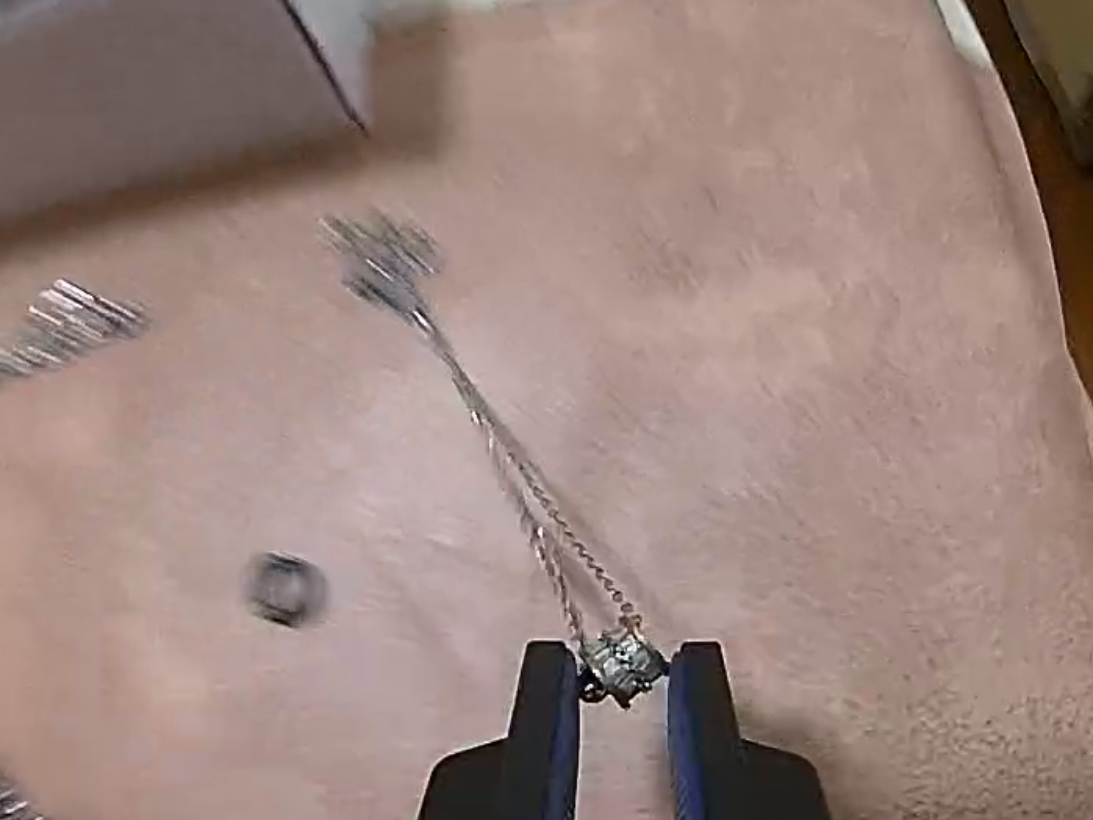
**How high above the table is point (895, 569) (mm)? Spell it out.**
Zero millimetres.

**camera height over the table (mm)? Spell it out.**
One hundred seventy-three millimetres.

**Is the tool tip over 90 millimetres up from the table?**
Nope.

